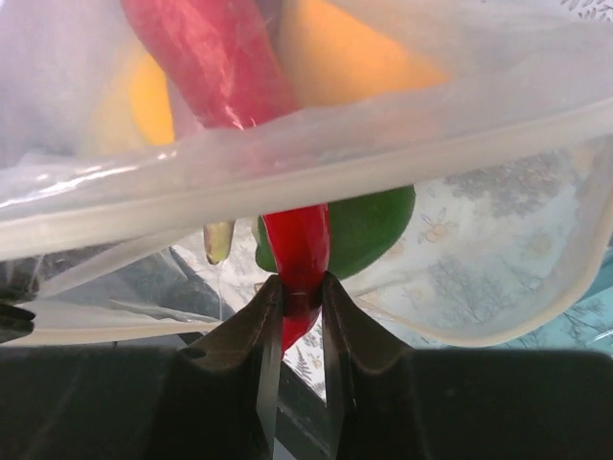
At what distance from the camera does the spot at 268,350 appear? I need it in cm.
9.6 centimetres.
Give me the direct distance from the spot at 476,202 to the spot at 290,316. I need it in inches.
About 6.4 inches apart.
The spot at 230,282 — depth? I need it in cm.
Maybe 39.4 centimetres.
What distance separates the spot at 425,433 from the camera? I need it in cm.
Around 3.5 centimetres.
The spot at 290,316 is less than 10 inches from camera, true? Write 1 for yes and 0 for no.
1
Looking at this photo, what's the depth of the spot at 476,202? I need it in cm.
Close to 24.2 centimetres.
